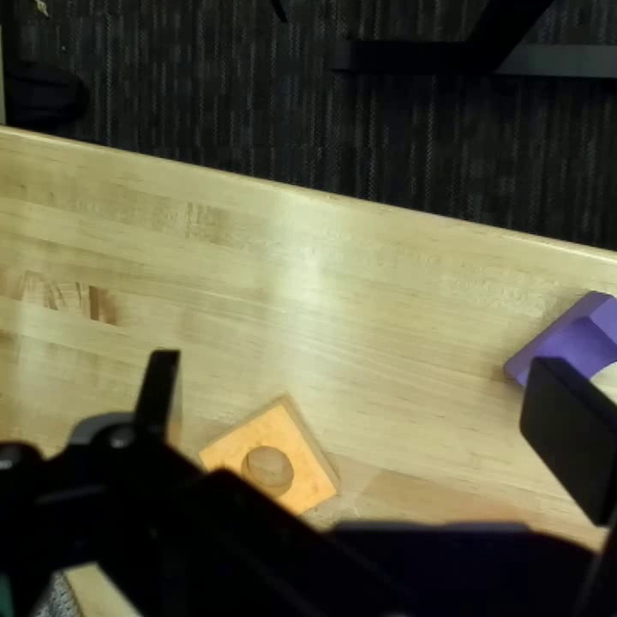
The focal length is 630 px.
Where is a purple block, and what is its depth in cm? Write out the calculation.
Position in the image: (588, 337)
Endpoints: (553, 323), (596, 374)
Span in pixels = sqrt((596 - 553)^2 + (374 - 323)^2) = 67 px
Actual span: about 4.1 cm
Depth = focal length * actual span / span in pixels = 630 * 4.1 / 67 = 38.6 cm
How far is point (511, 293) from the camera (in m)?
0.429
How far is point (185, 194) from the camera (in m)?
0.473
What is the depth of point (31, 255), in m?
0.507
